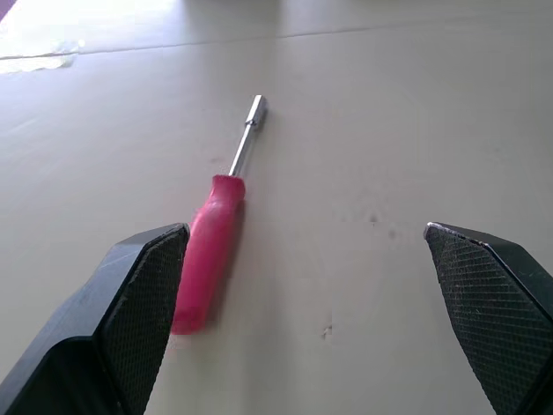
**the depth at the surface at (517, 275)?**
2.6 inches.

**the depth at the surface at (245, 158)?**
8.4 inches.

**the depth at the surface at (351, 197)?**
7.6 inches.

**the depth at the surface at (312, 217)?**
7.3 inches.

